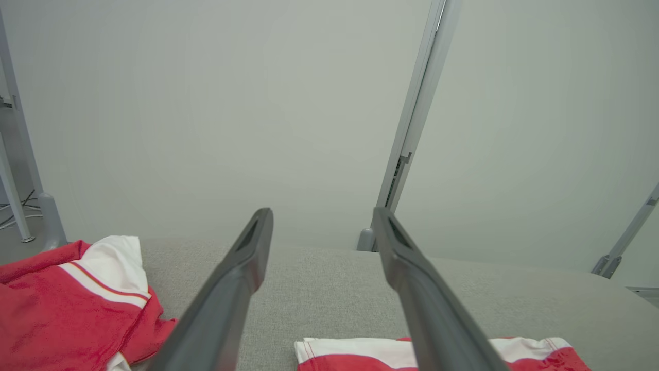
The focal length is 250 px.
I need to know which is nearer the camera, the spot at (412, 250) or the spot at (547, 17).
spot at (412, 250)
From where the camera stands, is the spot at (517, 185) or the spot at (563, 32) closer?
spot at (563, 32)
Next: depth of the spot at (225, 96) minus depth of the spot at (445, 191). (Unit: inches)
-6.6
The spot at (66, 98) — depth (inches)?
23.1
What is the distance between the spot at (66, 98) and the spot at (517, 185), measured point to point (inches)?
51.0
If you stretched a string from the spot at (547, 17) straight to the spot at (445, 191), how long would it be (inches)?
20.4
